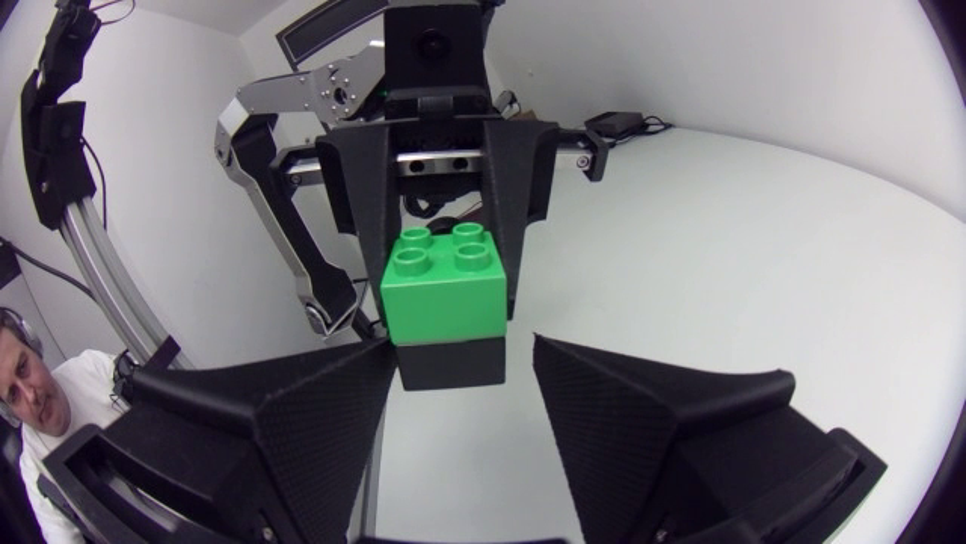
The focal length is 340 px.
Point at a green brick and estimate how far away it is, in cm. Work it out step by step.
Position in the image: (444, 280)
Edges: (380, 289), (505, 278)
Size in pixels = √((505 - 380)² + (289 - 278)²) = 125 px
Real size ≈ 3.1 cm
Distance = focal length · real size / size in pixels = 340 · 3.1 / 125 = 8.4 cm
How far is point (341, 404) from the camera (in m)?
0.078
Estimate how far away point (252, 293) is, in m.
1.251
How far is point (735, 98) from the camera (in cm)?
54.4
